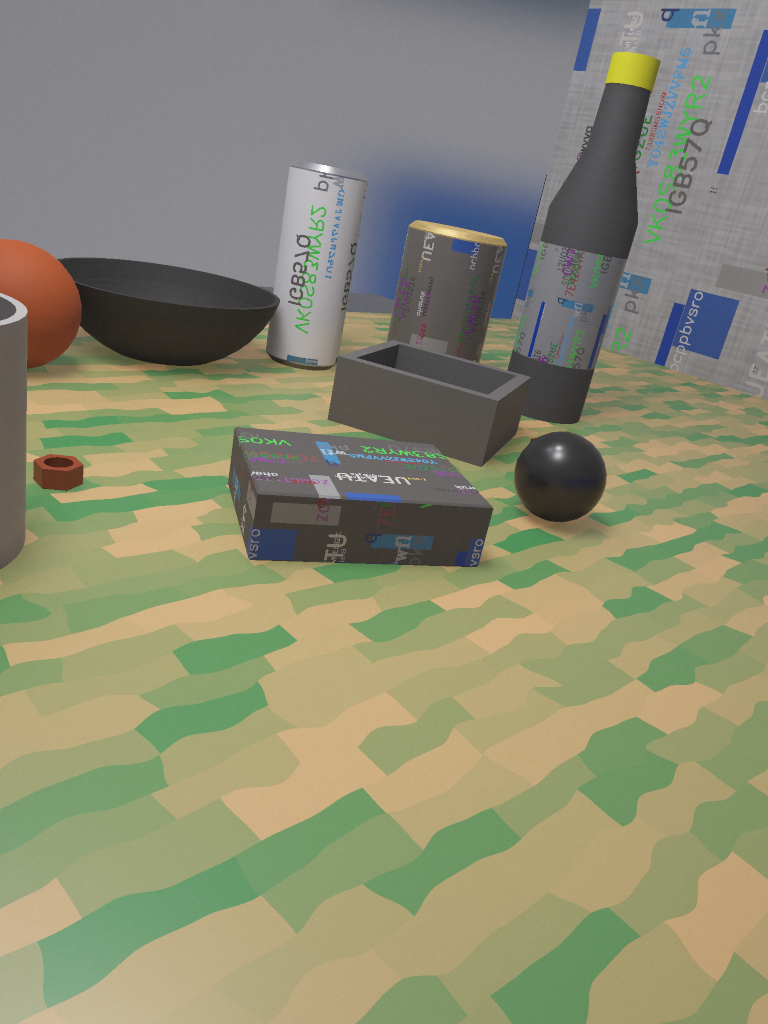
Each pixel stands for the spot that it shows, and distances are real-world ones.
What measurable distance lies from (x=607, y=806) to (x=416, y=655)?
0.238 ft

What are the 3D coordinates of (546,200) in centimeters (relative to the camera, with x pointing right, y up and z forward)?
(20.1, 38.6, 96.4)

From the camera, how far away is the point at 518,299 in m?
1.015

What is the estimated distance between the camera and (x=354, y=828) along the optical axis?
6.91 inches

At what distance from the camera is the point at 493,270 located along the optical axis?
560 mm

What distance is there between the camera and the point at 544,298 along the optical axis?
52.5 centimetres

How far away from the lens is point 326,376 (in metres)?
0.549

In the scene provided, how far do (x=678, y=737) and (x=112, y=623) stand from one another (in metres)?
0.171

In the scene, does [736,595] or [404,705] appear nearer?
[404,705]

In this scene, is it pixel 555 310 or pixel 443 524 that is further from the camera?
pixel 555 310

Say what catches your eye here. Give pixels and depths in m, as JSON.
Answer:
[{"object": "nut", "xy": [58, 472], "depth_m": 0.301}]

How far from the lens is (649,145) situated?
862 mm

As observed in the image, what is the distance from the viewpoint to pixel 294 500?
27.5 cm

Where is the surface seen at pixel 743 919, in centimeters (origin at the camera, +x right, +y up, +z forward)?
(8.0, -9.0, 17.3)

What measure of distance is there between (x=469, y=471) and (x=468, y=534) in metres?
0.120

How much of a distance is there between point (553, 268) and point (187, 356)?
0.806 feet

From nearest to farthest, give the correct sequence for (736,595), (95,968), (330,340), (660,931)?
(95,968), (660,931), (736,595), (330,340)

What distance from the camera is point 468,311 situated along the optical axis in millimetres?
563
